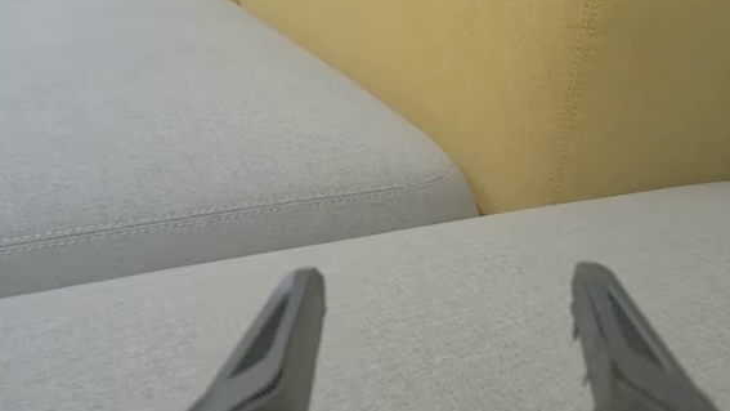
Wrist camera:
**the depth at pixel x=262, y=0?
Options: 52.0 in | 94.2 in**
52.0 in

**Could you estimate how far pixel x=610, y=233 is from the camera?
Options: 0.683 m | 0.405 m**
0.405 m

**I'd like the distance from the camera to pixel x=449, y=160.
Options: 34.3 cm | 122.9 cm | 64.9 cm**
64.9 cm

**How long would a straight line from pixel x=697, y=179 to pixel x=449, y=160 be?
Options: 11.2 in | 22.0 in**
11.2 in

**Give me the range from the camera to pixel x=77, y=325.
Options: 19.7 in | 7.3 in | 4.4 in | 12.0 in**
12.0 in

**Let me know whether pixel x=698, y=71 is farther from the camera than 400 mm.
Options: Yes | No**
Yes

